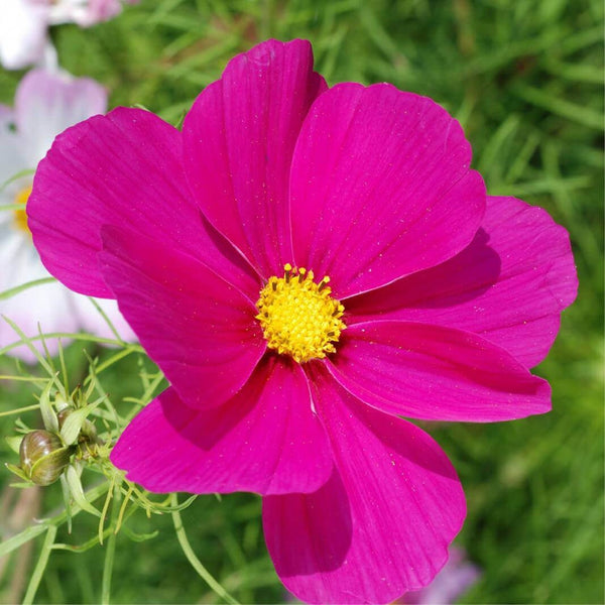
If you measured straight from the pink petal at (x=252, y=147) to the flower bud at (x=43, y=457) with a ruler, what would you get? No need to be exact.

5 centimeters.

Give me the depth of the pink petal at (x=252, y=147). No need to be exact.

18 centimeters.

Give me the direct distance from the surface at (x=216, y=397) to the pink cosmos flower at (x=311, y=307). No need to be exact.

3 centimeters.

